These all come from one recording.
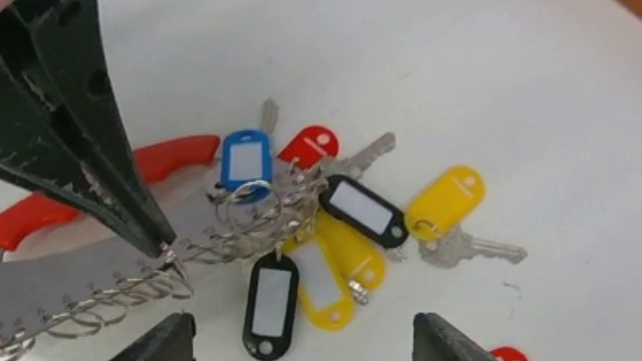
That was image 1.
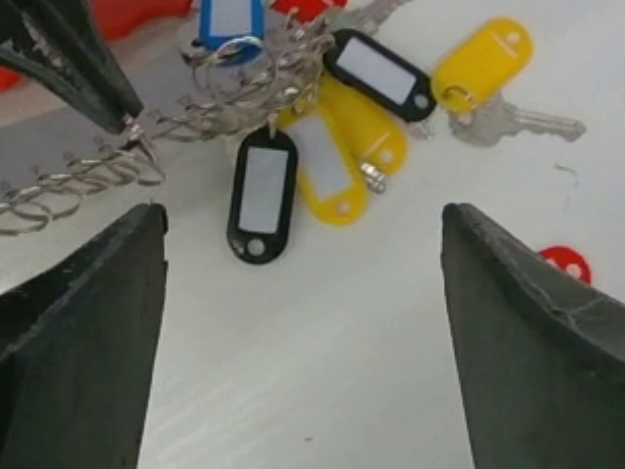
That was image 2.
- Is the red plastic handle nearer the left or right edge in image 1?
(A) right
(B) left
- B
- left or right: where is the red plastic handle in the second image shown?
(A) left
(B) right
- A
